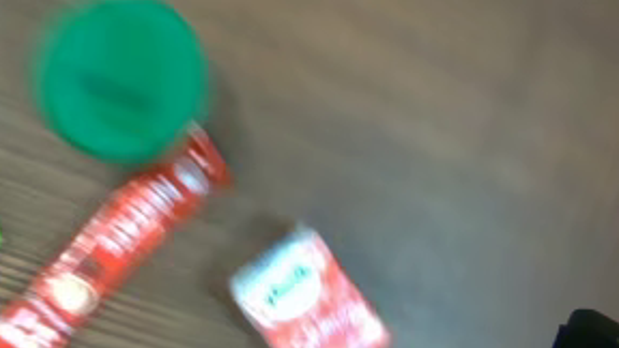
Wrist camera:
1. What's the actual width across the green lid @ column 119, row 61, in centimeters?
6.5 cm
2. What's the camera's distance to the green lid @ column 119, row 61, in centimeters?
27.0 cm
